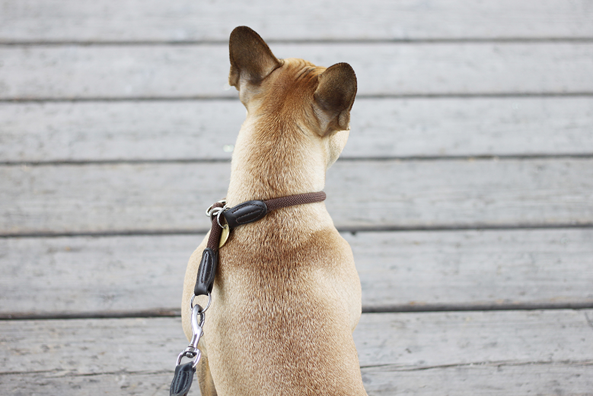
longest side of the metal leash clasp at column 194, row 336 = 7 cm
